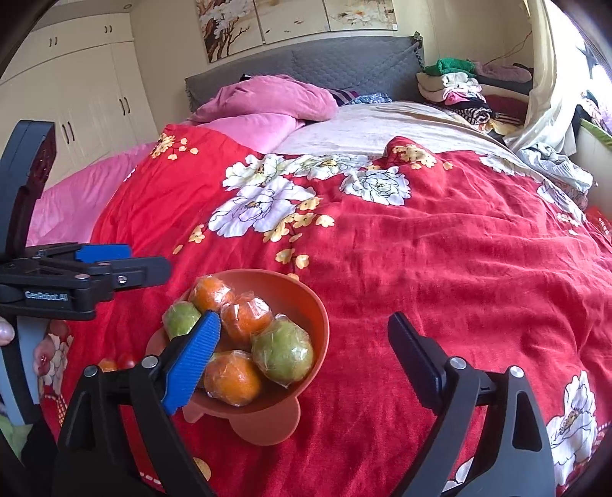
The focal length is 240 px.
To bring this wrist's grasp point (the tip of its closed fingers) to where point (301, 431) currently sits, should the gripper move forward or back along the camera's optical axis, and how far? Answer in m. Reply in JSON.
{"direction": "back", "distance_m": 0.019}

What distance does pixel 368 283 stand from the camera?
0.623ft

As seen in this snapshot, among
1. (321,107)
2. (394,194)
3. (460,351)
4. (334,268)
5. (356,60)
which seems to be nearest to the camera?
(460,351)

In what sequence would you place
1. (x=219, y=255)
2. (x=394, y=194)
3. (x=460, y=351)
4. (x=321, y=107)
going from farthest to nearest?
(x=321, y=107), (x=394, y=194), (x=219, y=255), (x=460, y=351)

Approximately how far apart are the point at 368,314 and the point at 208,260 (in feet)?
0.612

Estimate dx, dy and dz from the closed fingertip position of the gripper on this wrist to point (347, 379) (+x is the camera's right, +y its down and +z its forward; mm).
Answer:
(28, 46, 5)

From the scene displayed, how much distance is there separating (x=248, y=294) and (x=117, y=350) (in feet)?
0.582

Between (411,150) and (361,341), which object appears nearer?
(361,341)

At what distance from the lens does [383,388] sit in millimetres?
121

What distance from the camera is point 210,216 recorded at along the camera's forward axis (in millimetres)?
336

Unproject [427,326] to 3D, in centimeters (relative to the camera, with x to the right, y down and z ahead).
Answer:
(9.1, 5.5, 14.9)

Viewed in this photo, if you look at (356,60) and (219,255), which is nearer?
(219,255)

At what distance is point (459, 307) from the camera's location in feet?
0.492

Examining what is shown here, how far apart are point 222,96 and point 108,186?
0.671 m

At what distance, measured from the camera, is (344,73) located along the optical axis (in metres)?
1.429

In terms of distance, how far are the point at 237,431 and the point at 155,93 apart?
3000 millimetres

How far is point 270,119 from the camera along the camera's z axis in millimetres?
658

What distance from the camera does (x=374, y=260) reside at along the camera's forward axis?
0.677 ft

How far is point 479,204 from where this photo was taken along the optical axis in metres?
0.245

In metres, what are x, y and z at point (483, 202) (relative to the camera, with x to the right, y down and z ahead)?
(0.247, -0.067, 0.246)

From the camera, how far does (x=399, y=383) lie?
0.396ft

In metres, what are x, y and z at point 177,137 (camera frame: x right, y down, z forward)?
(-0.262, -0.237, 0.396)

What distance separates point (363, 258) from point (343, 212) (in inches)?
3.21

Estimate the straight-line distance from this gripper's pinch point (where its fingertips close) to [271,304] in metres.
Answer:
0.071

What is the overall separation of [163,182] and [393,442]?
45.9 centimetres

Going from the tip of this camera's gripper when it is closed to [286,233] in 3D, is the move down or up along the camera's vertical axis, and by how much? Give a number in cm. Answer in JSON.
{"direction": "up", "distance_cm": 5.8}

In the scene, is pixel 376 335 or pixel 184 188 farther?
pixel 184 188
